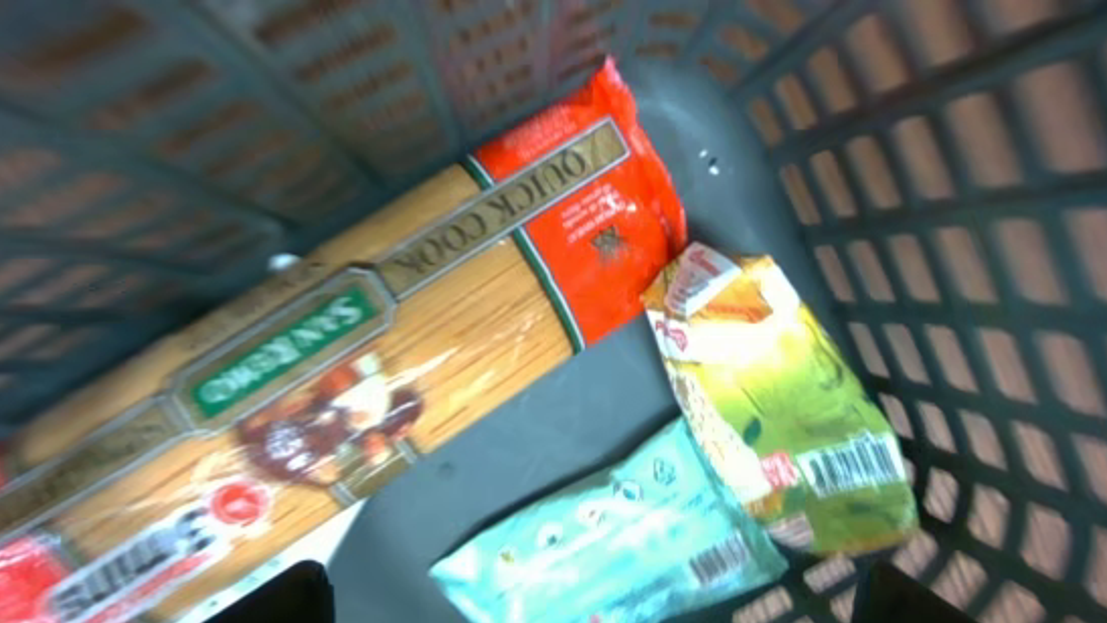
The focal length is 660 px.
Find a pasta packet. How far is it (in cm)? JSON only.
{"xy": [792, 433], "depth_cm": 25.8}
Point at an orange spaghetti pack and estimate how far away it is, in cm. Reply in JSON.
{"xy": [118, 522], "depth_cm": 21.0}
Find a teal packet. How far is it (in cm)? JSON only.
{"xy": [626, 553], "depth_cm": 27.6}
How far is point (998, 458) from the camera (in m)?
0.231
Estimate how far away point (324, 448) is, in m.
0.228
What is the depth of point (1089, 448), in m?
0.190
